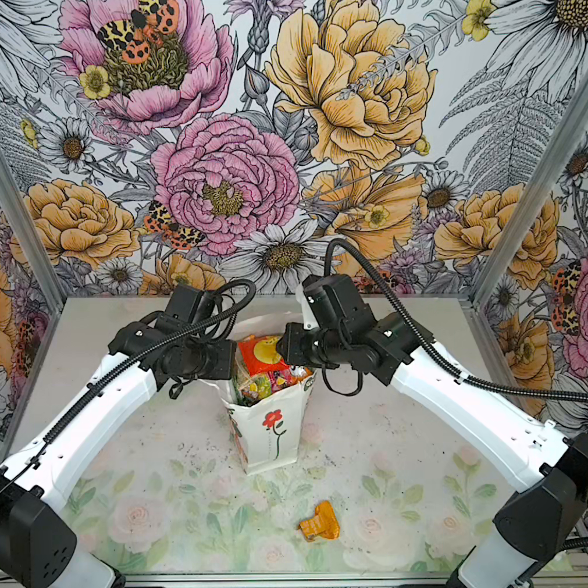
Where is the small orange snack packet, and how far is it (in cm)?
(324, 524), 83.8 cm
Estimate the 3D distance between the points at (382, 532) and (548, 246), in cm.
73.5
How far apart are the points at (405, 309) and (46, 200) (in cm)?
87.8
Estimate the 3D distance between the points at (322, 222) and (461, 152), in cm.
33.0
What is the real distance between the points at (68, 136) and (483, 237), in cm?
101.1
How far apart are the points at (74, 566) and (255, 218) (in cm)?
81.3
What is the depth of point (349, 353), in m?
0.556
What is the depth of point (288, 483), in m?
0.899
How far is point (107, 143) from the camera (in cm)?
93.1
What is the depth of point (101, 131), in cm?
91.0
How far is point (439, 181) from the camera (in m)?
1.013
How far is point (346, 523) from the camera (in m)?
0.854
